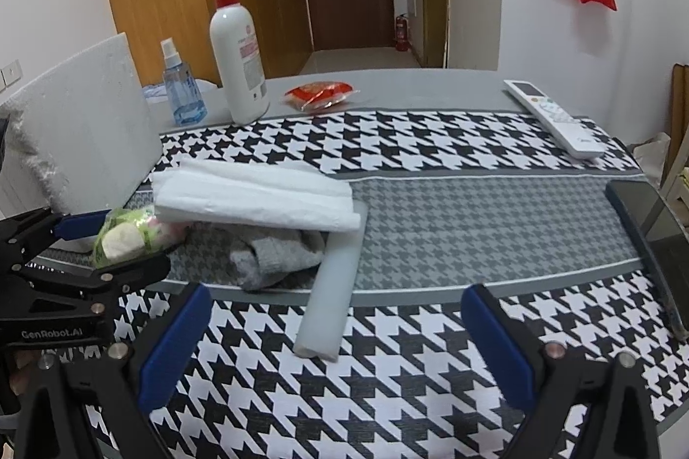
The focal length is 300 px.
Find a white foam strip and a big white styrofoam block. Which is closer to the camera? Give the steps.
White foam strip: pixel (333, 296), depth: about 15.7 cm
Big white styrofoam block: pixel (88, 140), depth: about 20.5 cm
Compare the depths: 15.7 < 20.5
Closer: white foam strip
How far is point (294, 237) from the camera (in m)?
0.17
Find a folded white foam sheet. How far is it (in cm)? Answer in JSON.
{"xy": [256, 199], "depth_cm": 16.5}
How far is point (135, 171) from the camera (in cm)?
27.4
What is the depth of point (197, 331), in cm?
9.3
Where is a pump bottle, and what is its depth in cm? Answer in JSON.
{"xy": [238, 60], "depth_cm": 30.4}
